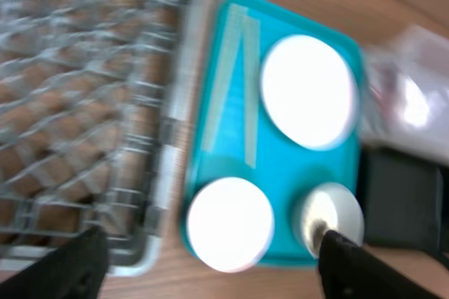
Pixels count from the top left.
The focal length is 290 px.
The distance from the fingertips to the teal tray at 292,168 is 415 millimetres.
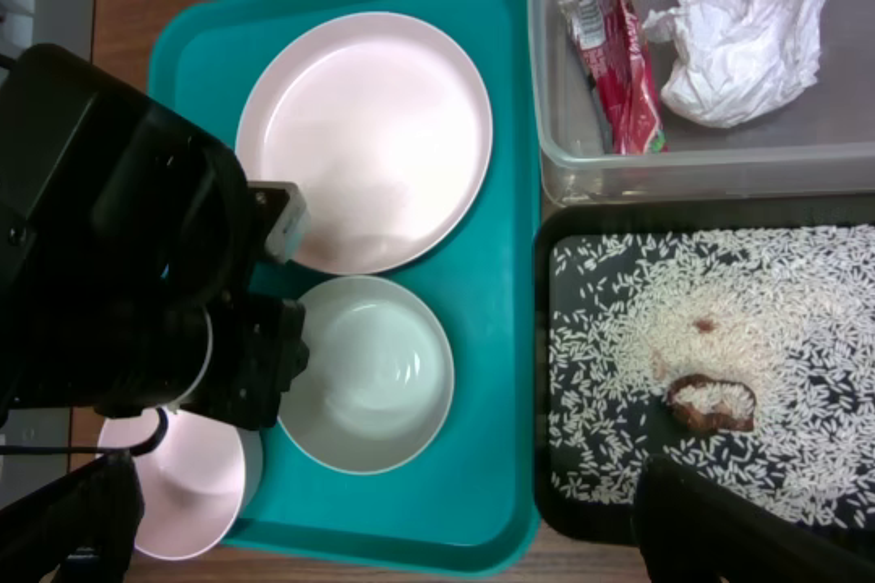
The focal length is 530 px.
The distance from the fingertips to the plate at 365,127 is 324 millimetres.
